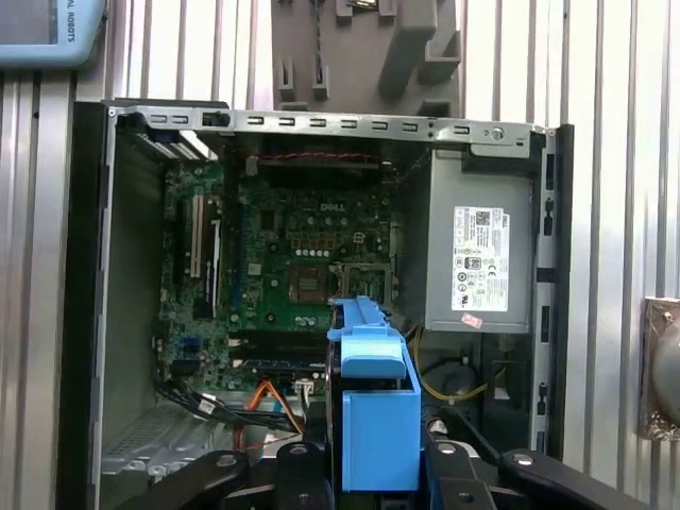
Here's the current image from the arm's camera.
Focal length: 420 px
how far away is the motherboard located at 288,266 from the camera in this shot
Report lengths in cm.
About 45.1 centimetres
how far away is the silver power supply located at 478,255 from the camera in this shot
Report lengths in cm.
About 31.5 centimetres
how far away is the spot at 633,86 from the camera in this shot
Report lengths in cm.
About 48.5 centimetres
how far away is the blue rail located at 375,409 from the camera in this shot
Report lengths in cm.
About 11.4 centimetres
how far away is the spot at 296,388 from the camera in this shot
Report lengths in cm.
About 42.7 centimetres
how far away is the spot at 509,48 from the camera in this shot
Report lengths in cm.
About 48.3 centimetres
